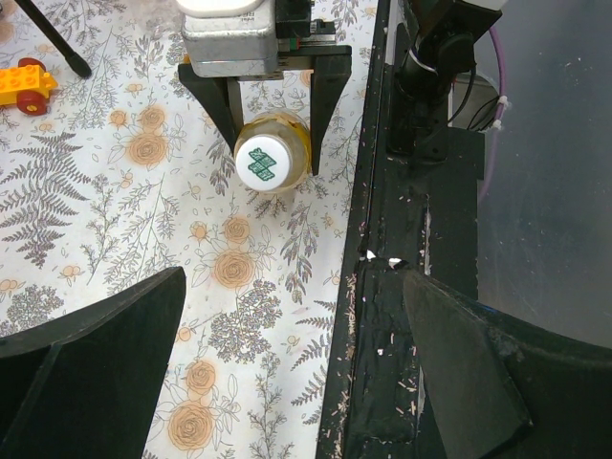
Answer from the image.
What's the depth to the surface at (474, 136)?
About 44.6 centimeters

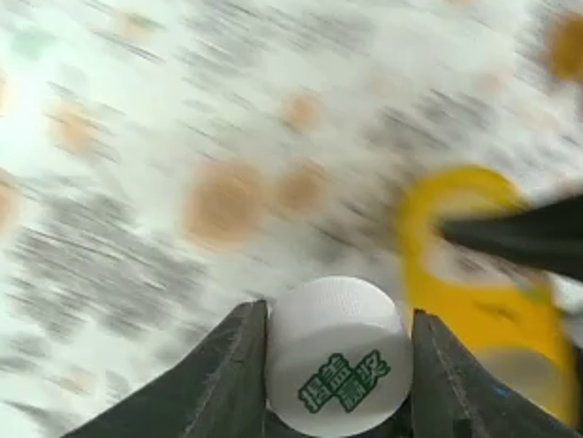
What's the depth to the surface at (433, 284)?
About 28.0 centimeters

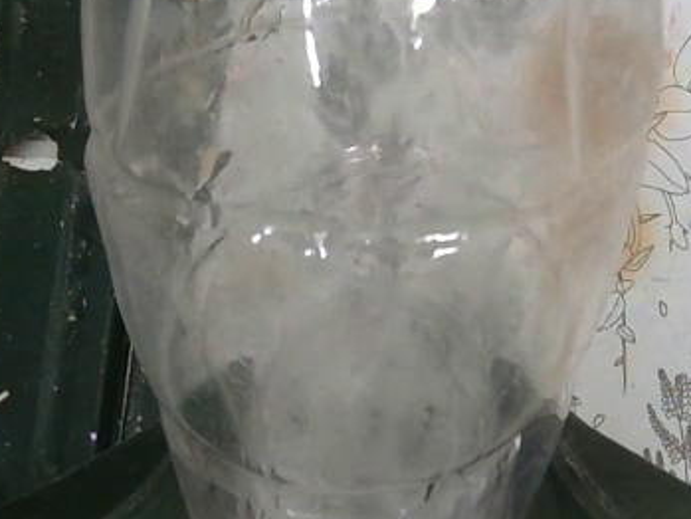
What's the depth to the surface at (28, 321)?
About 24.1 centimeters

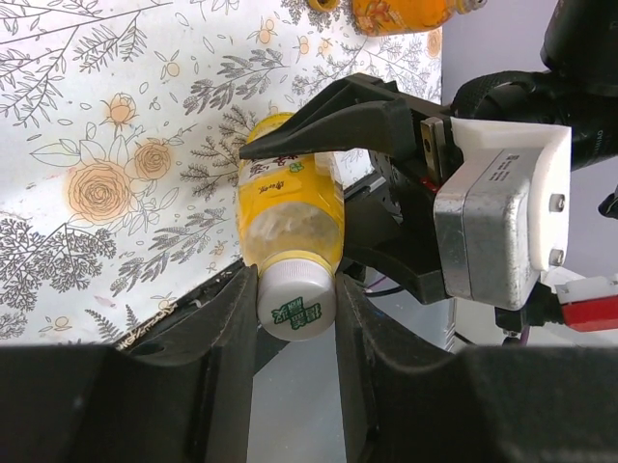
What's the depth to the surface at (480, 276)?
About 11.8 centimeters

